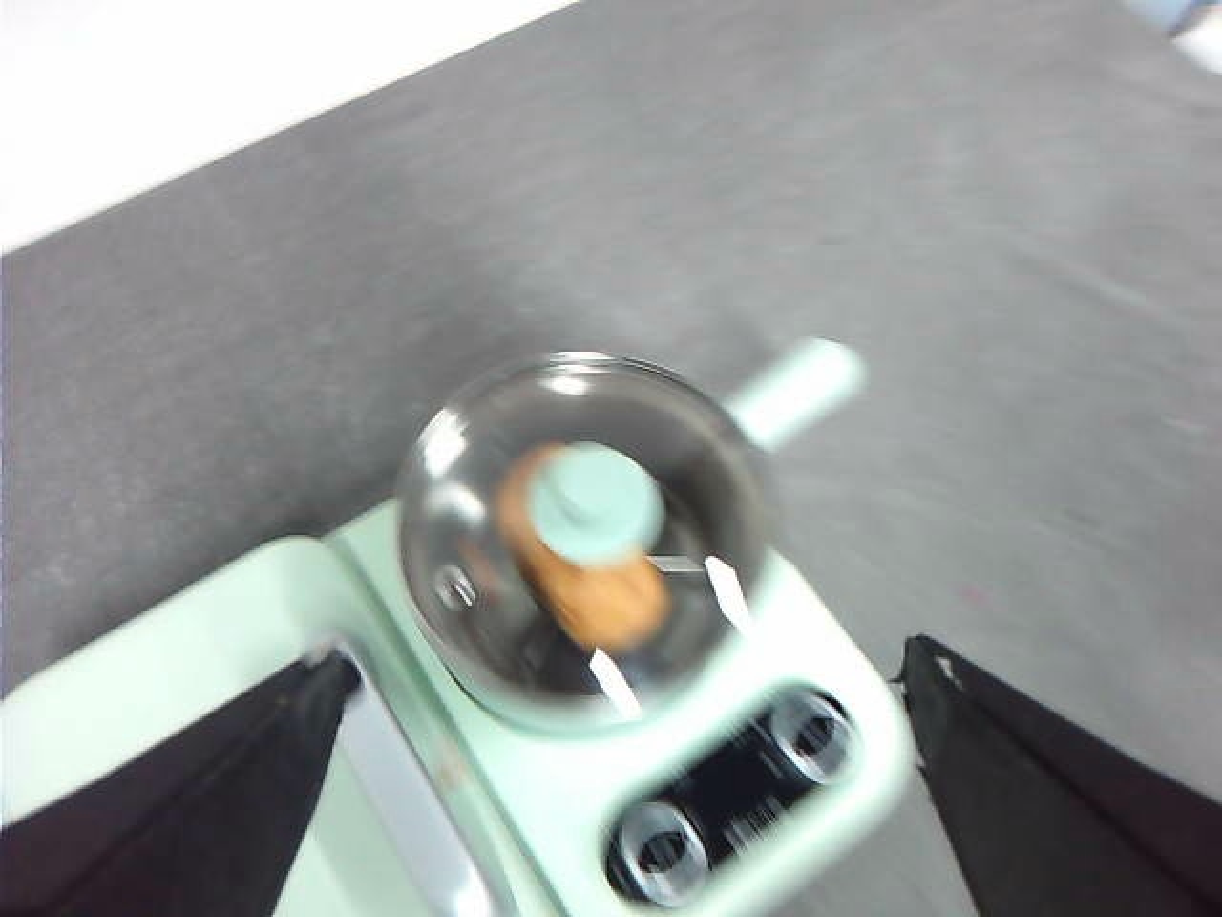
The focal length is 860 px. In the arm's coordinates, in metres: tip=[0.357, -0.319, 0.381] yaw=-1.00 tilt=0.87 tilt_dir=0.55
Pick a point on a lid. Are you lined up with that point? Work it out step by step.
Lid: at (587, 501)
Spot straight below the gripper: (613, 856)
Gap right in the image: about -0.012 m
Gap up in the image: about 0.110 m
Image right, in the arm's axes = (cos(yaw), sin(yaw)) = (cos(-1.00), sin(-1.00)) = (0.540, -0.841)
Image up, in the arm's axes = (-sin(yaw), cos(yaw)) = (0.841, 0.540)
Move = gap right * image right + gap up * image up = -0.012 * (0.540, -0.841) + 0.110 * (0.841, 0.540) = (0.086, 0.069) m
Goal = tip + move = (0.357, -0.319) + (0.086, 0.069) = (0.443, -0.250) m
Length of the move = sqrt(0.086^2 + 0.069^2) = 0.110 m
Lined up (within 0.02 m)? 0.110 >= 0.02, so no
